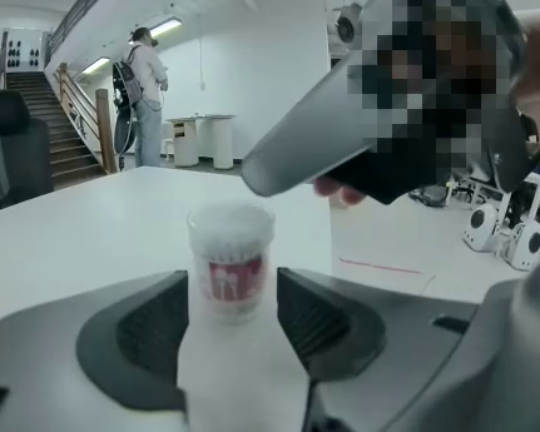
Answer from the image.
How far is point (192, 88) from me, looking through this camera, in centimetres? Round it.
~237 cm
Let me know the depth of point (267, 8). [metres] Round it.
~1.63 m
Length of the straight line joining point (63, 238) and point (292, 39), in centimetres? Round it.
~286 cm
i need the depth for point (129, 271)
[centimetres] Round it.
~16 cm
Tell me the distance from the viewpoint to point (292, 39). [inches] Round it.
~71 in
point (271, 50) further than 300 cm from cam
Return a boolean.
false
